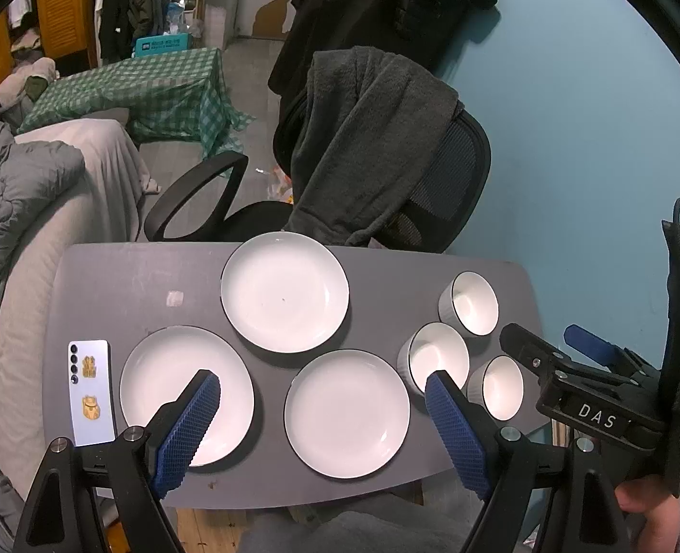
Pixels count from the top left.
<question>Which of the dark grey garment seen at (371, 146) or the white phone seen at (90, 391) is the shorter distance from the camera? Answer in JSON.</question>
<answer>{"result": "white phone"}</answer>
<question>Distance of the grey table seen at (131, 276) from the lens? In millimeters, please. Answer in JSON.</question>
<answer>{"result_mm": 337}</answer>
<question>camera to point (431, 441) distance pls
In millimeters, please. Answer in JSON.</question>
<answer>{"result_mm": 359}</answer>
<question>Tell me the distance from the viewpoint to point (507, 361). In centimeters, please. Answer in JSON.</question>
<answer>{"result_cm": 39.6}</answer>
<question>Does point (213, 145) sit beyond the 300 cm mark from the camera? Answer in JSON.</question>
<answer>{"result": false}</answer>
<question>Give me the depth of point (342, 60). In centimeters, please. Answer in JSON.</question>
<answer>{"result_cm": 39.5}</answer>
